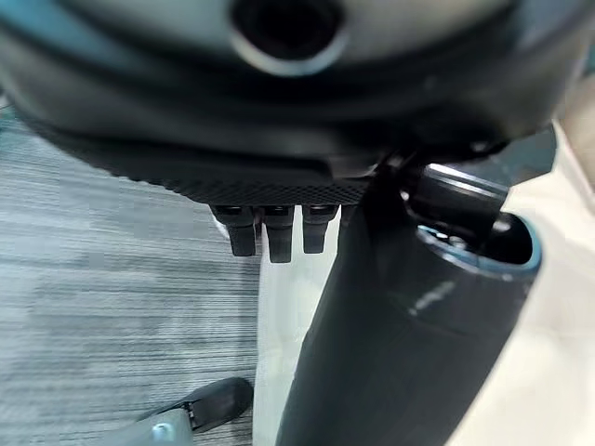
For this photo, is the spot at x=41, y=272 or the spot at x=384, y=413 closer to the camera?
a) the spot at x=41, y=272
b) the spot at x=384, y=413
b)
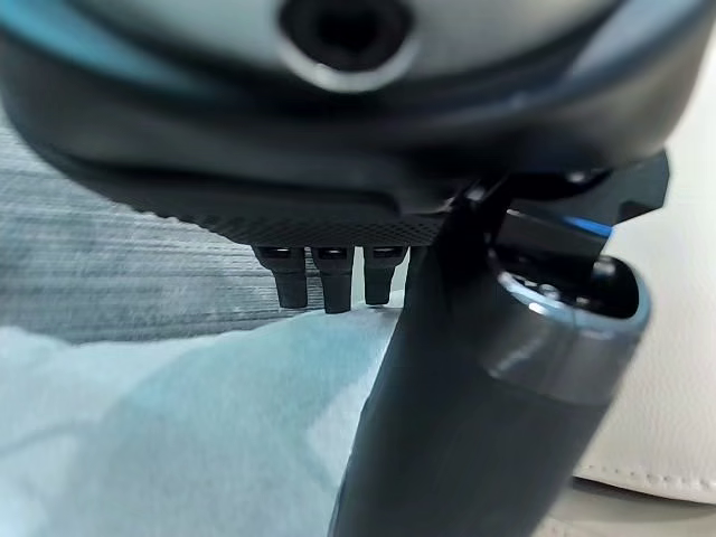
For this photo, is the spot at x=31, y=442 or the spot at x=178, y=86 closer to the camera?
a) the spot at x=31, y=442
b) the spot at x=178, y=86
b)
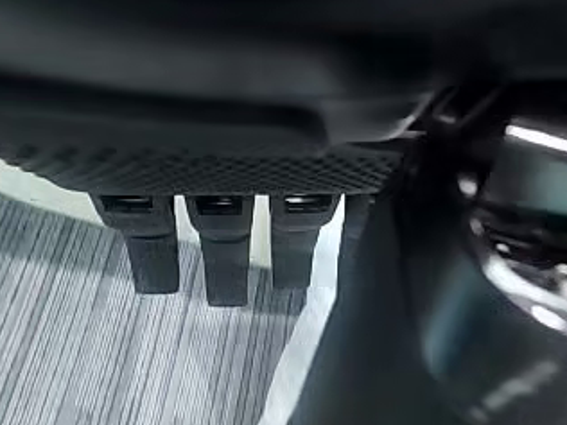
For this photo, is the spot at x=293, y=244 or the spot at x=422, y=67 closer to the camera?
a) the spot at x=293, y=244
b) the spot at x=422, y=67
b)
